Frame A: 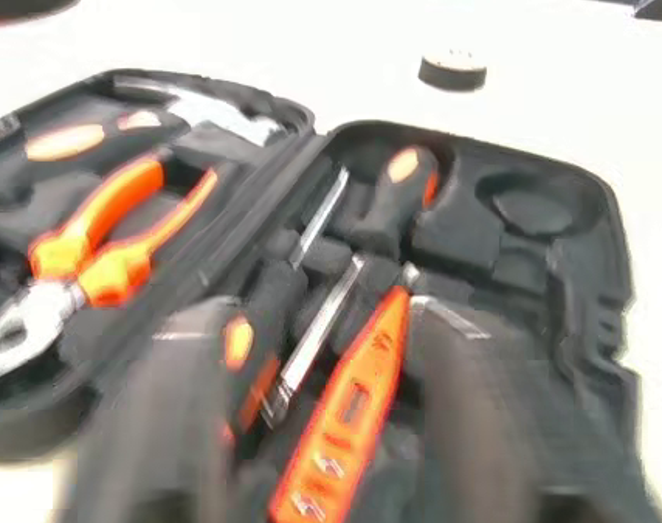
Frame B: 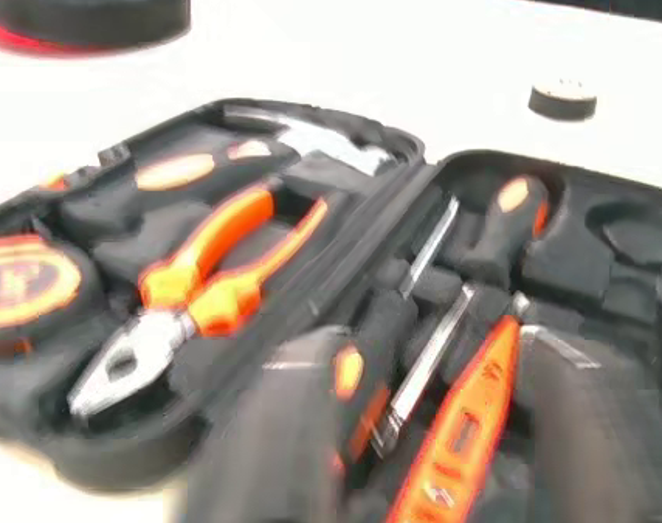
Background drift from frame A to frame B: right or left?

Right

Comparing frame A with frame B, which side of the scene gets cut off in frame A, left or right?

Left

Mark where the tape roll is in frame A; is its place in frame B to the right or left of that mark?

Right

